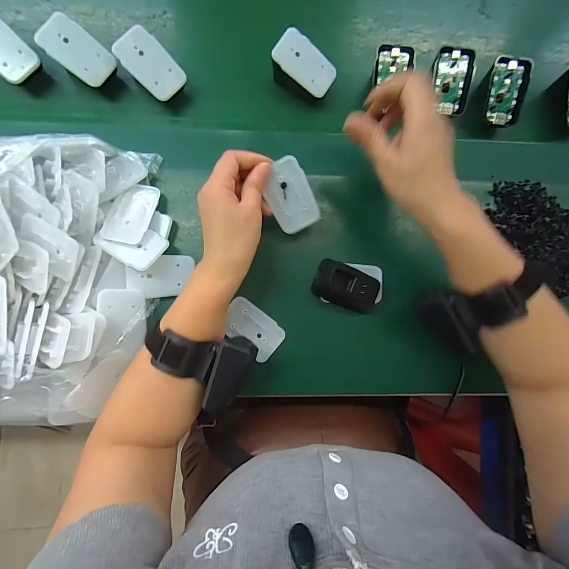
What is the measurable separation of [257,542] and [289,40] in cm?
43.8

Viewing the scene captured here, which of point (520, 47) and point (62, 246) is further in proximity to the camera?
point (520, 47)

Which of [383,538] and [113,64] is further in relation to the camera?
[113,64]

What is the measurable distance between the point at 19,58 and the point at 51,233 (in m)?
0.201

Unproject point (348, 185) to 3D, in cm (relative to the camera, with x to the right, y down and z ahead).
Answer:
(9.2, -14.2, 43.4)

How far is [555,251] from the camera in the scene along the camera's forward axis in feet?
1.113

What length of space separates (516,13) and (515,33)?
0.061m

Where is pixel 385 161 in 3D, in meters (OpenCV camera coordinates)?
(0.087, -0.106, 0.264)

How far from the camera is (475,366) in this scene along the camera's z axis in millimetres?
319

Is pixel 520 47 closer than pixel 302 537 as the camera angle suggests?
No

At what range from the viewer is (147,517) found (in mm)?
213

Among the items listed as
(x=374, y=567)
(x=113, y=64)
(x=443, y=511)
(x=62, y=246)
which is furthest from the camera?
(x=113, y=64)

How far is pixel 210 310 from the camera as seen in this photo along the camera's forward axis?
271mm

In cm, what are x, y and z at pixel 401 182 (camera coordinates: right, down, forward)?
(10.0, -8.7, 26.1)

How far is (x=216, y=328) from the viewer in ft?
0.914

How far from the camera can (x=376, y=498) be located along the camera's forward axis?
0.757 ft

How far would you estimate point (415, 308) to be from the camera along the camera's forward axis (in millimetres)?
318

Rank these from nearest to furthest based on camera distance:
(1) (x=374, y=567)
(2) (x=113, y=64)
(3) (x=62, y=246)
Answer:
(1) (x=374, y=567) < (3) (x=62, y=246) < (2) (x=113, y=64)

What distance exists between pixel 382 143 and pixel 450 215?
0.084m

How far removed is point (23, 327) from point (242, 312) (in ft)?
0.638

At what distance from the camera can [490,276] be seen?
26.1 cm

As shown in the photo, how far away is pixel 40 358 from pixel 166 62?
0.319 m

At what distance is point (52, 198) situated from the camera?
0.297 meters
